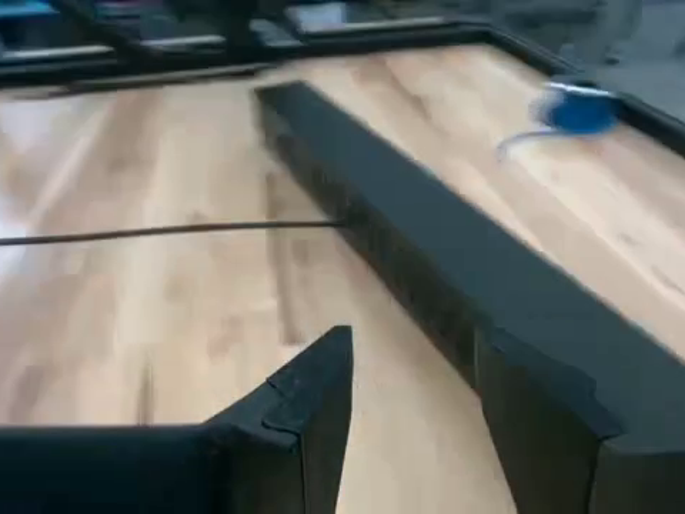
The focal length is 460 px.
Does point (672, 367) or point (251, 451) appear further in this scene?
point (672, 367)

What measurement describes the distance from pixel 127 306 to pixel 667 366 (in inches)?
10.32

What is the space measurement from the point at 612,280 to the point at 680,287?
37 mm

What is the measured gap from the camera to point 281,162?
1.302 feet

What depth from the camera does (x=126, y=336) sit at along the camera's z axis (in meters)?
0.249

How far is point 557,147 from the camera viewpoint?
0.414 m

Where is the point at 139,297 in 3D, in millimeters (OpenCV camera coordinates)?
(-117, 24, 275)

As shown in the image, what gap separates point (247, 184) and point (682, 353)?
31.5 centimetres

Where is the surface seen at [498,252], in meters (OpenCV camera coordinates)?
(0.074, -0.002, 0.215)

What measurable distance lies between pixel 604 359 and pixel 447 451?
71mm

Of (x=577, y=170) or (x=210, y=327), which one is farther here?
(x=577, y=170)

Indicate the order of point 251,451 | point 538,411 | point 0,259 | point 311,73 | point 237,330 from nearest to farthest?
point 251,451 < point 538,411 < point 237,330 < point 0,259 < point 311,73

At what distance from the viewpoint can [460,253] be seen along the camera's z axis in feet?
0.705

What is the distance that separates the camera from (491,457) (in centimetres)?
17.9

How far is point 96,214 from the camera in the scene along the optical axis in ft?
1.178

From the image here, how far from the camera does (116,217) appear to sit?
1.159 feet

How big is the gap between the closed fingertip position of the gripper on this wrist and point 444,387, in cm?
11.2

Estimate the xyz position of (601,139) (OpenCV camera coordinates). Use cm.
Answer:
(24.8, -11.3, 42.6)

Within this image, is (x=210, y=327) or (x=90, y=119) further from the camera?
(x=90, y=119)

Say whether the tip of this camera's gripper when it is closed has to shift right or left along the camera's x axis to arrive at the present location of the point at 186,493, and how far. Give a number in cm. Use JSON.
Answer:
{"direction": "left", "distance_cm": 3.0}

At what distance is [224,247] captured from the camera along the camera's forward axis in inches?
12.28

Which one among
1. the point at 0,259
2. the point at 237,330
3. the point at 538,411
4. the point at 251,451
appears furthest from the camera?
the point at 0,259

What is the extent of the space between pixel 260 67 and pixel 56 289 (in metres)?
0.447

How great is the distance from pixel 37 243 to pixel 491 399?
0.342m

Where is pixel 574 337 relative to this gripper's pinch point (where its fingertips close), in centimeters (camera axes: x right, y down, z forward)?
(6.9, 1.1, 5.9)

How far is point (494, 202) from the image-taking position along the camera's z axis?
0.344 metres

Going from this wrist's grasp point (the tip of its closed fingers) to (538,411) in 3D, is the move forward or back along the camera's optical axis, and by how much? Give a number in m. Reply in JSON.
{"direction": "back", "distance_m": 0.035}
